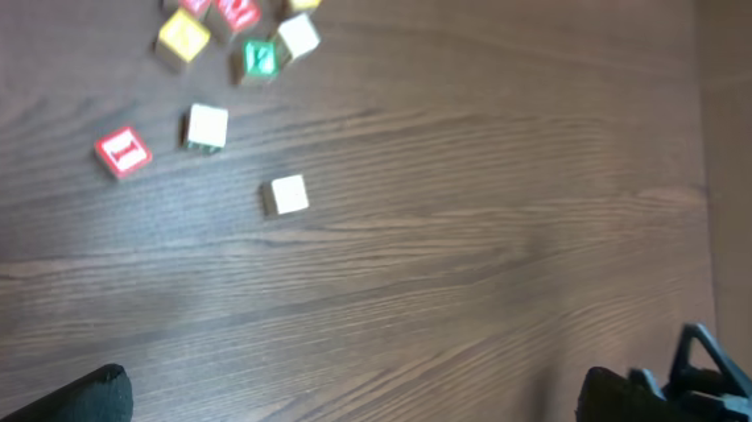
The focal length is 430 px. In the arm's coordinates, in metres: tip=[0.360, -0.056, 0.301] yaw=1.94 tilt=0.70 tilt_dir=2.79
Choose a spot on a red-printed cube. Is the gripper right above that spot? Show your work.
Red-printed cube: pixel (123, 150)
Where the gripper would land: (169, 291)
Error right in the picture ≈ -0.041 m
Error up in the picture ≈ 0.108 m
Picture right, in the arm's axes = (cos(yaw), sin(yaw)) = (cos(1.94), sin(1.94)) = (-0.361, 0.933)
Picture up, in the arm's axes = (-sin(yaw), cos(yaw)) = (-0.933, -0.361)
Move = error right × picture right + error up × picture up = -0.041 × (-0.361, 0.933) + 0.108 × (-0.933, -0.361) = (-0.086, -0.077) m
Target = tip + move = (0.360, -0.056) + (-0.086, -0.077) = (0.274, -0.133) m
Distance to move = √((-0.086)² + (-0.077)²) = 0.115 m
Lined up (within 0.02 m)? 0.115 ≥ 0.02, so no
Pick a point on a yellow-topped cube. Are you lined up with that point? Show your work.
Yellow-topped cube: pixel (184, 34)
Where the gripper would land: (169, 291)
Error right in the picture ≈ -0.002 m
Error up in the picture ≈ 0.206 m
Picture right, in the arm's axes = (cos(yaw), sin(yaw)) = (cos(1.94), sin(1.94)) = (-0.361, 0.933)
Picture up, in the arm's axes = (-sin(yaw), cos(yaw)) = (-0.933, -0.361)
Move = error right × picture right + error up × picture up = -0.002 × (-0.361, 0.933) + 0.206 × (-0.933, -0.361) = (-0.191, -0.076) m
Target = tip + move = (0.360, -0.056) + (-0.191, -0.076) = (0.169, -0.132) m
Distance to move = √((-0.191)² + (-0.076)²) = 0.206 m
Lined up (within 0.02 m)? 0.206 ≥ 0.02, so no
